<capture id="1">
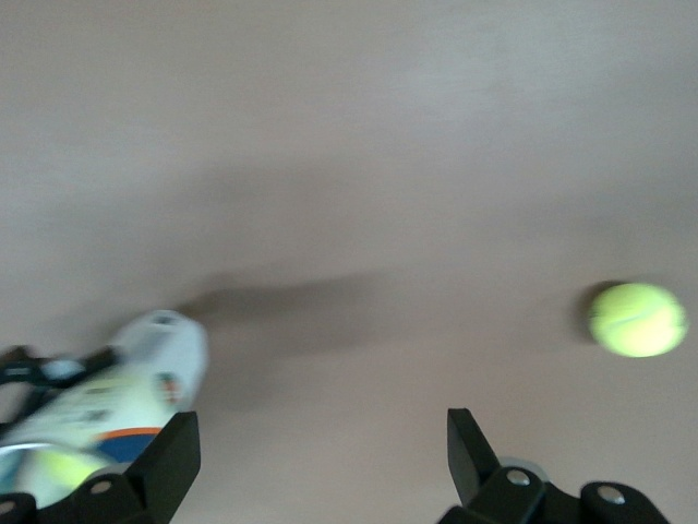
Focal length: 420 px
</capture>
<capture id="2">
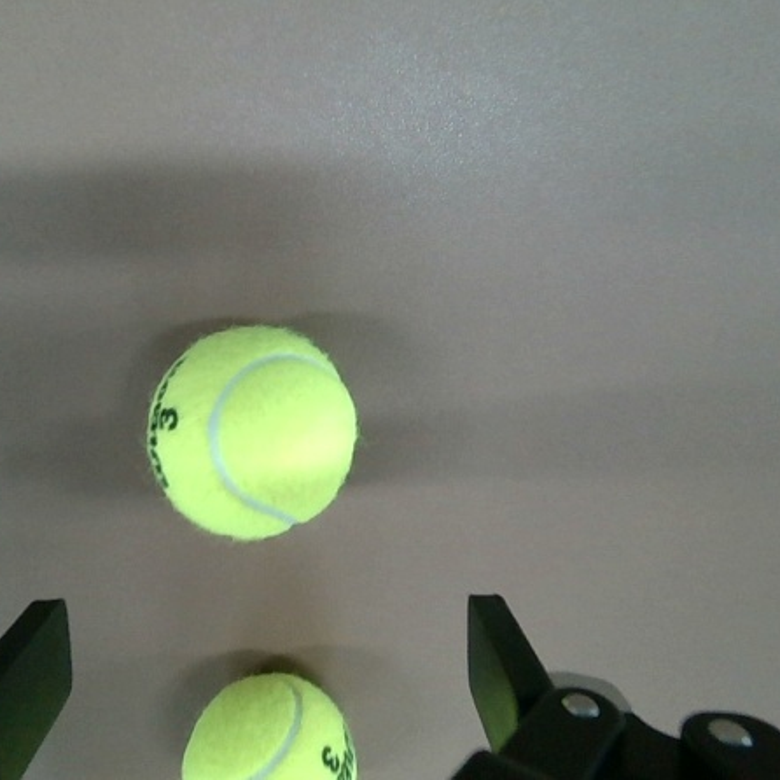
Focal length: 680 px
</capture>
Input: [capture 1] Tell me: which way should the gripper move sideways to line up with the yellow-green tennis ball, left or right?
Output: right
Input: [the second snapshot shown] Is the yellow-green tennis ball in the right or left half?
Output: left
